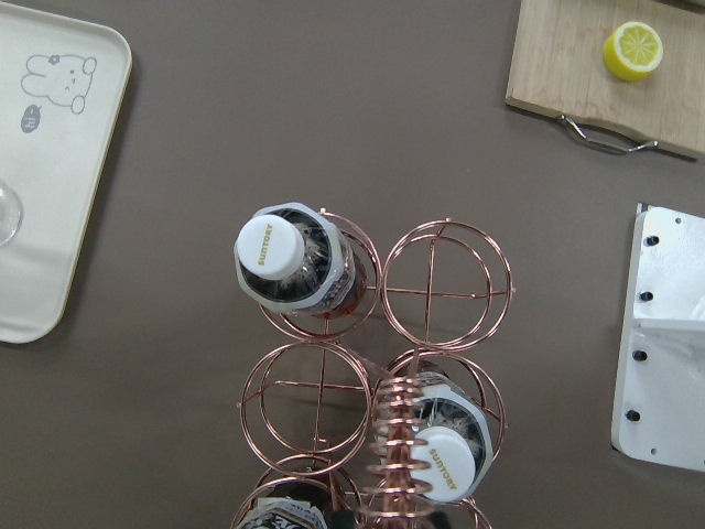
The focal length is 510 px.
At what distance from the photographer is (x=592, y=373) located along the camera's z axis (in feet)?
1.700

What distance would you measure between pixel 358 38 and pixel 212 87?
16.2cm

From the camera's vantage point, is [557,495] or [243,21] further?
[243,21]

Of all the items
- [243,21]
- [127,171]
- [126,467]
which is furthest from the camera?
[243,21]

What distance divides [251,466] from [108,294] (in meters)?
0.204

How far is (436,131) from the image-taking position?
0.536m

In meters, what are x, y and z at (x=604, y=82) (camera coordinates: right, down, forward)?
(0.272, -0.201, 0.554)

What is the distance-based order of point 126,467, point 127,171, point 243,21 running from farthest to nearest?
1. point 243,21
2. point 127,171
3. point 126,467

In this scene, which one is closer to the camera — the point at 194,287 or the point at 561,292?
the point at 194,287

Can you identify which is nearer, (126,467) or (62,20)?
(126,467)

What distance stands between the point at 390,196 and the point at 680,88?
0.352 m

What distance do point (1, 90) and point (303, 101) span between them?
28.5cm

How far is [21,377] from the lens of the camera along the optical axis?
0.448 metres

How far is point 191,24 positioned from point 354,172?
0.732 ft

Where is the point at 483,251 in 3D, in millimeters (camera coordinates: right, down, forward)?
(133, -16, 523)

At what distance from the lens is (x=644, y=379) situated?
51.0 centimetres

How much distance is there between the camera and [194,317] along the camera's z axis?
0.476m

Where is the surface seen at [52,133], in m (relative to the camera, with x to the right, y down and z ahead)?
(-0.284, -0.126, 0.482)

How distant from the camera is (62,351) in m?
0.456

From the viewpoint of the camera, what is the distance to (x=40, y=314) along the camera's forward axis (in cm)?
45.6

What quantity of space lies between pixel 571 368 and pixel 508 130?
0.255m

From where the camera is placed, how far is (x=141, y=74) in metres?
0.504

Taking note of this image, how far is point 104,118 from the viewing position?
490 millimetres
